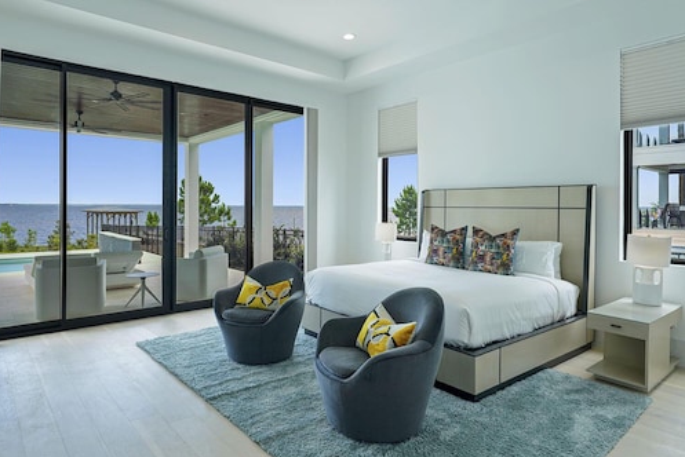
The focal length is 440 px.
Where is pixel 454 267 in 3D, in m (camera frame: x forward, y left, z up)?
(4.63, -1.11, -0.39)

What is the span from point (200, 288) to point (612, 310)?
4.24 metres

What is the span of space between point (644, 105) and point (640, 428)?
107 inches

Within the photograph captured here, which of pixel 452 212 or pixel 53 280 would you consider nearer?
pixel 53 280

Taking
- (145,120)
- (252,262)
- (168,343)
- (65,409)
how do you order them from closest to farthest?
(65,409)
(168,343)
(145,120)
(252,262)

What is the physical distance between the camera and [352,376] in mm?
2450

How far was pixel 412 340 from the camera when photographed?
8.48 feet

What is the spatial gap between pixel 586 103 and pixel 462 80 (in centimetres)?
145

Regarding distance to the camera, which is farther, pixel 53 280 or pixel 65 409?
pixel 53 280

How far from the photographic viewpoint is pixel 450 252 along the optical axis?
4666mm

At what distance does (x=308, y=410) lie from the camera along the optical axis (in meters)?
2.84

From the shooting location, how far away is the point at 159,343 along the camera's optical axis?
4.01 metres

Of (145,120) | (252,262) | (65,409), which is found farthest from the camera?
(252,262)

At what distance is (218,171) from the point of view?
5489mm

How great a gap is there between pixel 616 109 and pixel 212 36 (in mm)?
4011

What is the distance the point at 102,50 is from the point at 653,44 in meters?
5.17

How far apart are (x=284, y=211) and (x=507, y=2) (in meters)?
3.70

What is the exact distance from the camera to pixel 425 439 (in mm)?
2570

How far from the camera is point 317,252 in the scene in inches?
259

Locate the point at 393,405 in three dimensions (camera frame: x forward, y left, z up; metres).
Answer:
(2.44, -0.26, -0.94)

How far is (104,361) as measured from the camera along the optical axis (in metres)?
3.60

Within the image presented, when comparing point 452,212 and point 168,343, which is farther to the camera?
point 452,212

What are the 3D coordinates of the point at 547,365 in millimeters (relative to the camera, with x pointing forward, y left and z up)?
(3777, -1626, -1089)
